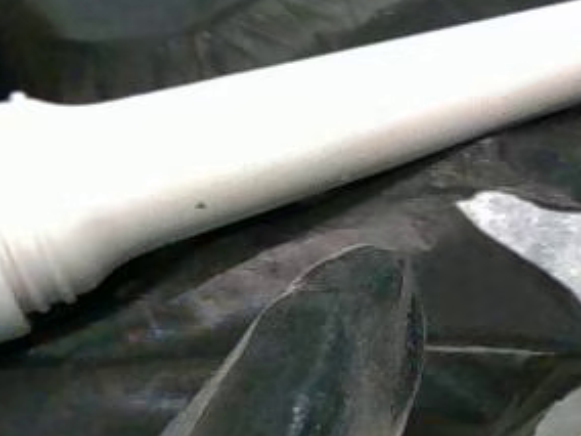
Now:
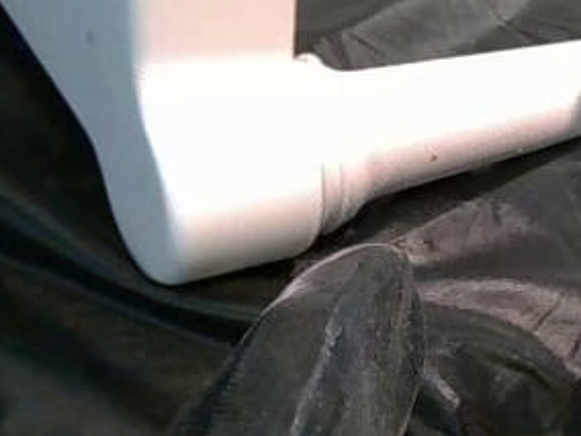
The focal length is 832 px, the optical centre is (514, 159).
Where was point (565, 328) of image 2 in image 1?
hidden
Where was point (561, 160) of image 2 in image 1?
[416, 180]
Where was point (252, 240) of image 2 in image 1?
out of view
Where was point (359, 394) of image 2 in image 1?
on the gripper
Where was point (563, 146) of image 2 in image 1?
[424, 161]
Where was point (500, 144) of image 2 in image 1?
[311, 174]
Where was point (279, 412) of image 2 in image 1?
on the gripper
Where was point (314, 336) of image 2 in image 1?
on the gripper
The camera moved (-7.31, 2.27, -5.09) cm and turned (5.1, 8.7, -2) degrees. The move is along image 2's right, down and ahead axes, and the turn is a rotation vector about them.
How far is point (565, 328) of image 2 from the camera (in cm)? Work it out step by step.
Match in image 1: hidden, so can't triangulate
Depth by eye ≈ 20.4 cm
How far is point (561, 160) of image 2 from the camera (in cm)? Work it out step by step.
Match in image 1: (416, 180)
Lens distortion: small
With the camera's turn undone = (416, 180) rotated by (-5.1, -8.7, 2) degrees = (281, 251)
Shift in x = 281 − 561 = -280 px
Pixels from centre = 281 − 514 = -233 px
Depth = (focal length × move right − pixels from centre × move ahead) ÷ shift = (832 × (-7.31) − (-233) × (-5.09)) ÷ (-280) = (-6081.92 − 1185.97) ÷ (-280) = -7267.89 ÷ (-280) = 26.0 cm
